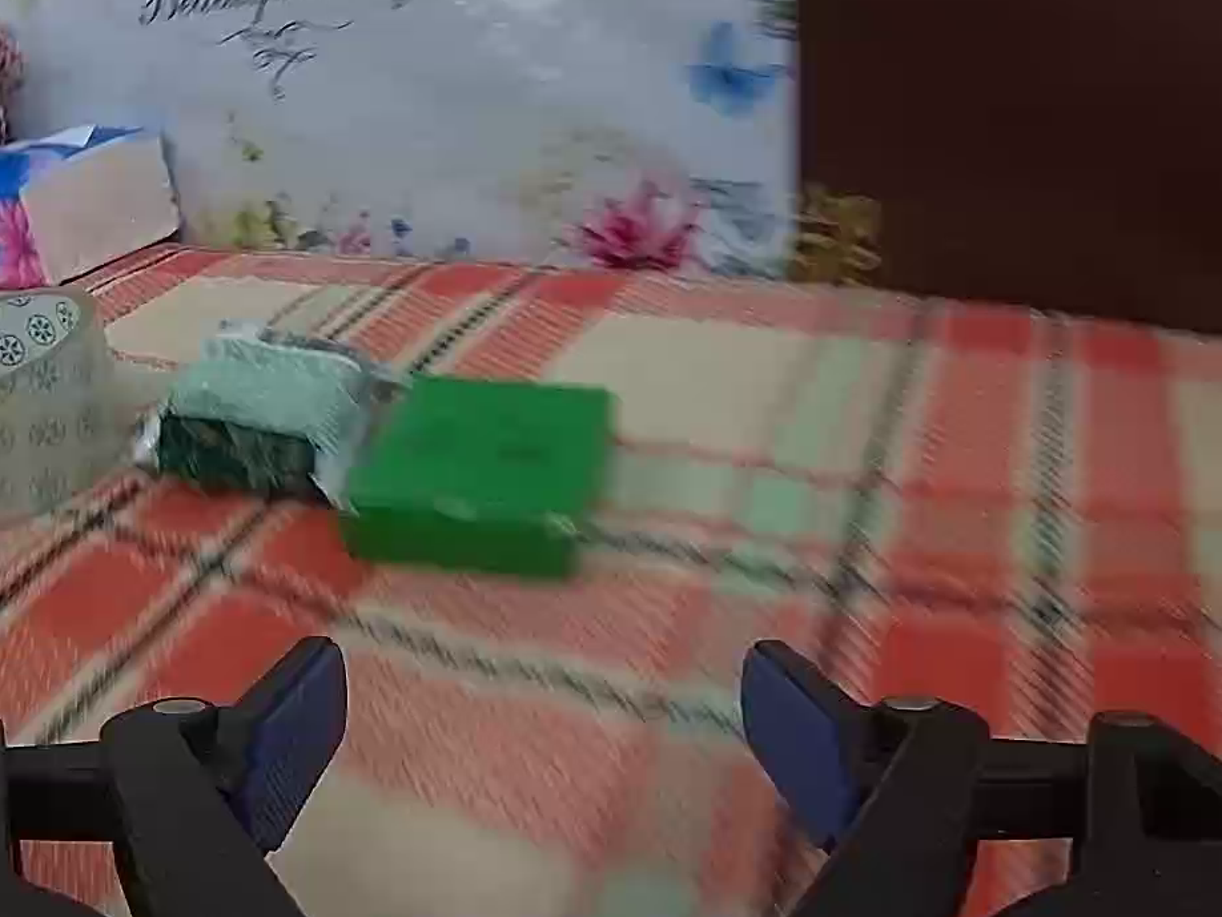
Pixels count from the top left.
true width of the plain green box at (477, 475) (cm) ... 6
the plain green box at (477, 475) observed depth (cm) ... 24
